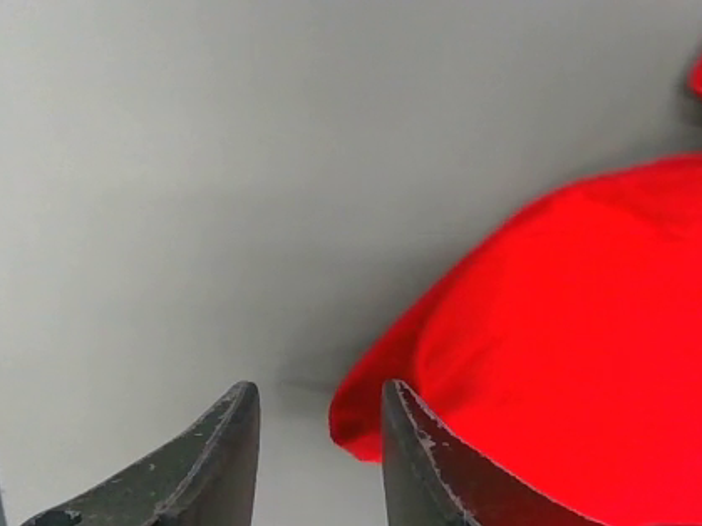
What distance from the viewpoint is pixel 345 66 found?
130 mm

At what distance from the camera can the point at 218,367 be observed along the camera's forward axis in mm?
153

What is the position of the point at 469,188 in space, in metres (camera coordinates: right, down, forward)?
(0.026, -0.016, 0.144)

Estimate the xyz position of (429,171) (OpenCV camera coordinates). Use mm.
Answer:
(17, -19, 141)

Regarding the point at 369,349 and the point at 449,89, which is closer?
the point at 449,89

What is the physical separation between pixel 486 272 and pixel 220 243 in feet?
0.19

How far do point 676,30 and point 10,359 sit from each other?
0.16 meters

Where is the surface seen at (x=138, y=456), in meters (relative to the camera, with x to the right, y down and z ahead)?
(-0.053, 0.048, 0.160)

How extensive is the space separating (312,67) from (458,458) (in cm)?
7.8

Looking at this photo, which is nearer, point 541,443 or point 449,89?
point 449,89

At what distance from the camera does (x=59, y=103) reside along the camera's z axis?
12.5 cm

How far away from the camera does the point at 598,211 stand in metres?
0.14

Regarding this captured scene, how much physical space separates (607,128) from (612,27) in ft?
0.07

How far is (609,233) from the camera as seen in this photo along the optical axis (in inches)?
5.67

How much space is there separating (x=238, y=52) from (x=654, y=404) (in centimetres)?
12.4

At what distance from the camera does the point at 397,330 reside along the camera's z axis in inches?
5.90

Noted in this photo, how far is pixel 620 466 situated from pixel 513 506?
99mm

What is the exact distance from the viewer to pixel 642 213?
143 millimetres

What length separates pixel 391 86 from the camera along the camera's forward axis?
13.3cm

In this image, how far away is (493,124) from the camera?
13.9 cm
